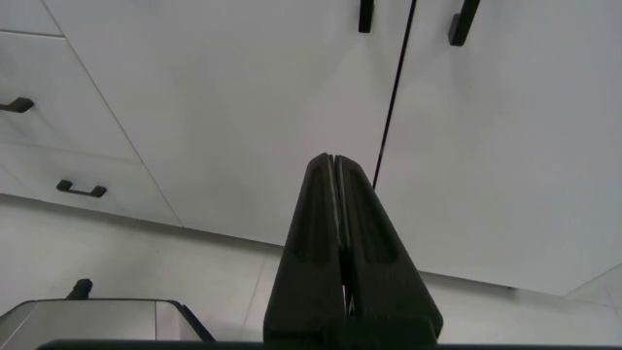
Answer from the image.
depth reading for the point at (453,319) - 705 mm
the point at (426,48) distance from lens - 331 mm
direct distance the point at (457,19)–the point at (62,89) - 520 mm
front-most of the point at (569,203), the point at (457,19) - the point at (457,19)
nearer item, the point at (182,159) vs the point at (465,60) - the point at (465,60)
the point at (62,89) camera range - 457 mm
